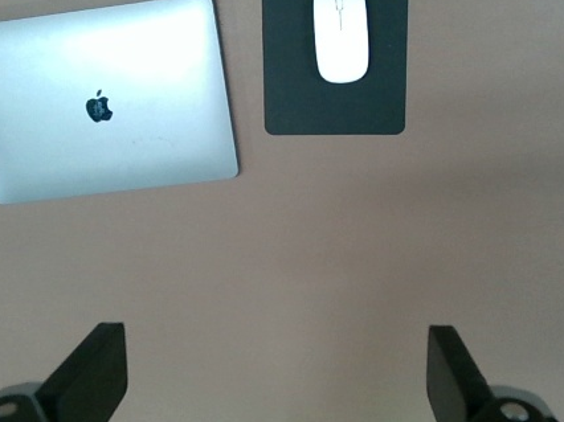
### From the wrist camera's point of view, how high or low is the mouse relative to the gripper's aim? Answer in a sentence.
Shift 16.7 cm up to line up.

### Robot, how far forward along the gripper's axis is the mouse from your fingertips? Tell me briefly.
41.3 cm forward.

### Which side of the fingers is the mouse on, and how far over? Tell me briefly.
About 4.5 cm right.

